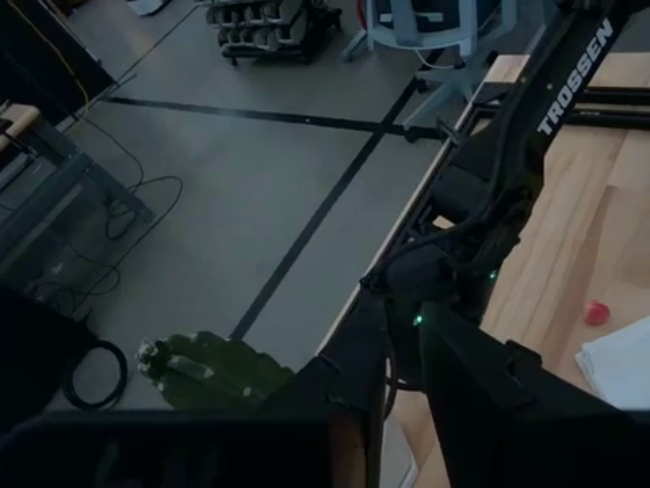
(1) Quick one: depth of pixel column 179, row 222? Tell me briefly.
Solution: Around 2.56 metres.
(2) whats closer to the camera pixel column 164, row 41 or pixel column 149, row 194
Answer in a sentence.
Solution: The nearer one is pixel column 149, row 194.
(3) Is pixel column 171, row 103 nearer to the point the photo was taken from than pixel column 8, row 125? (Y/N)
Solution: N
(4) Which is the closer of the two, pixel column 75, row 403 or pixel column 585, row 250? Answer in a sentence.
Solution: Pixel column 585, row 250 is in front.
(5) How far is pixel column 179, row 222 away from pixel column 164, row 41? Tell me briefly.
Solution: Straight line: 2.59 metres.
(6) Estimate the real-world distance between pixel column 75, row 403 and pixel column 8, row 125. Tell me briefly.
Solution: ~1.37 metres
